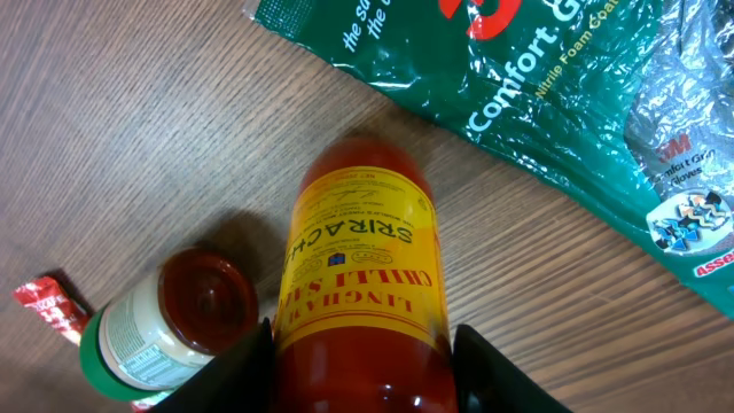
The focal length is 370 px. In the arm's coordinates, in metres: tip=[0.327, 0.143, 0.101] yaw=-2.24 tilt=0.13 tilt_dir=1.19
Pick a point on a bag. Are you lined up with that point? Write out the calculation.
Bag: pixel (579, 85)
Where the gripper would land: (391, 175)
Gap right in the image ≈ 0.074 m
Gap up in the image ≈ 0.051 m
Image right, in the arm's axes = (cos(yaw), sin(yaw)) = (cos(-2.24), sin(-2.24)) = (-0.620, -0.784)
Image up, in the arm's axes = (-sin(yaw), cos(yaw)) = (0.784, -0.620)
Move = gap right * image right + gap up * image up = 0.074 * (-0.620, -0.784) + 0.051 * (0.784, -0.620) = (-0.006, -0.090) m
Goal = tip + move = (0.327, 0.143) + (-0.006, -0.090) = (0.321, 0.053) m
Distance to move = sqrt((-0.006)^2 + (-0.090)^2) = 0.090 m
Lined up (within 0.02 m)? 0.090 >= 0.02, so no
